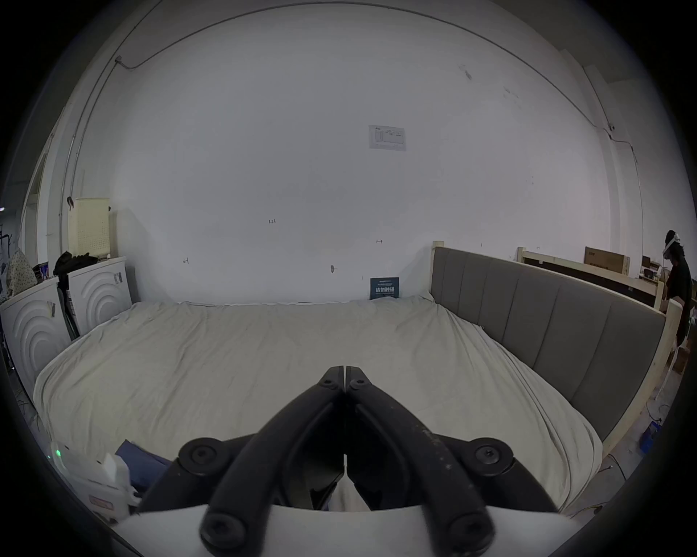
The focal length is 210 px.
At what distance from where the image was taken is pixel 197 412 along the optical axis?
33.5 centimetres

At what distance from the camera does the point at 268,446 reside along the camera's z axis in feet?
0.150

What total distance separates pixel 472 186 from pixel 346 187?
0.847 metres

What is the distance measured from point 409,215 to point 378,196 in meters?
0.213

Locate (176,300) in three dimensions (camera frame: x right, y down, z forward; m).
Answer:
(-1.223, 0.153, 1.129)

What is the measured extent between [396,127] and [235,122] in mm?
1000

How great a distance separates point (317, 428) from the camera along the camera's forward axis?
0.204 feet

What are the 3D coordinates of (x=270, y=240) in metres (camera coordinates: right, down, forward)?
(-0.447, -0.222, 1.111)

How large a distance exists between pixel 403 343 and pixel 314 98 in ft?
4.572

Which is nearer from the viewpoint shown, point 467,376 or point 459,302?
point 467,376

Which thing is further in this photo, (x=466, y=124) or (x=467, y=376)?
(x=466, y=124)

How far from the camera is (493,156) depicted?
1090mm

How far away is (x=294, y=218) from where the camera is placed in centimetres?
109.5

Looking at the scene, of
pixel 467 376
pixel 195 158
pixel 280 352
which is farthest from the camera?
pixel 195 158

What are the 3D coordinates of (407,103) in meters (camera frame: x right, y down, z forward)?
(0.375, -1.123, 0.972)

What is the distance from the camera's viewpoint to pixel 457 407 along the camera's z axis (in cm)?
37.5

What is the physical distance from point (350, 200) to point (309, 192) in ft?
0.766

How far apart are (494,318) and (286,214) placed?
1.104m

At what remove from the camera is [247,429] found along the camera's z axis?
1.074 feet

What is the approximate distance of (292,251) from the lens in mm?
1137

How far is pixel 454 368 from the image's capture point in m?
0.506

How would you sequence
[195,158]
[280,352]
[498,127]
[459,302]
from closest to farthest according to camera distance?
[280,352] → [459,302] → [195,158] → [498,127]

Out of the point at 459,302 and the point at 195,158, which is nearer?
the point at 459,302
